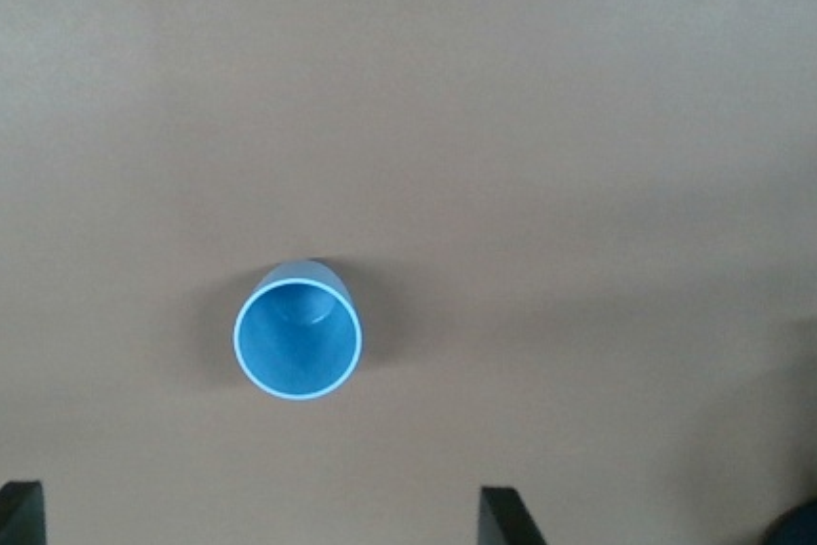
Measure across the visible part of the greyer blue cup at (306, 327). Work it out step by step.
Real span ≈ 8.4 cm
Edges: (253, 381), (346, 288)
Span in pixels = √((346 − 253)² + (381 − 288)²) = 132 px
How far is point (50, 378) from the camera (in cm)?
57.3
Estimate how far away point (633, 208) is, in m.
0.533
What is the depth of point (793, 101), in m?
0.515
